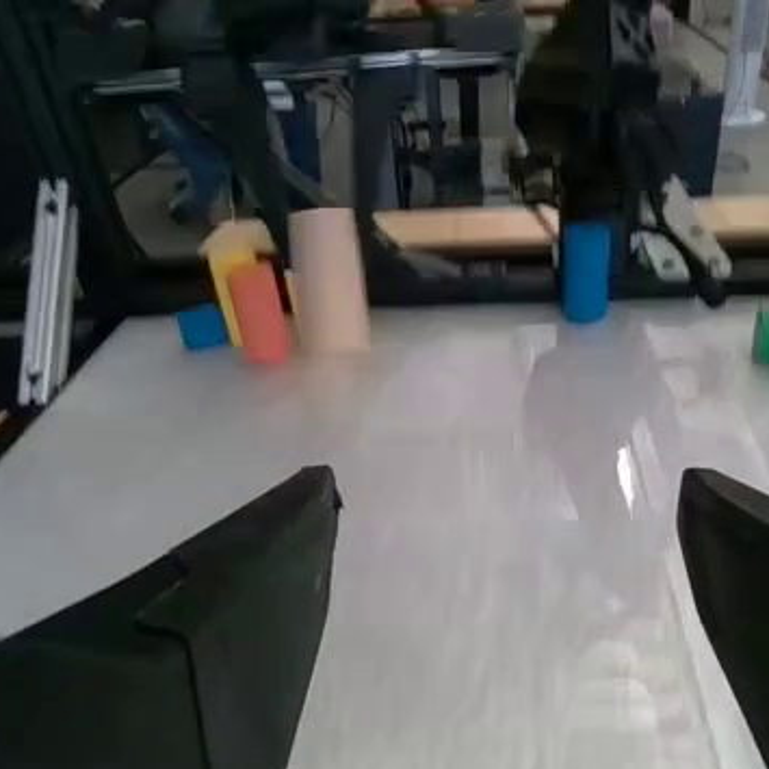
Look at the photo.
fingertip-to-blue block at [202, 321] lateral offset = left: 170 mm
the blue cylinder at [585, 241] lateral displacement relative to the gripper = right: 84 mm
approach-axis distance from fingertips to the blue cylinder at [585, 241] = 360 mm
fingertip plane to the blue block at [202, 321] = 362 mm
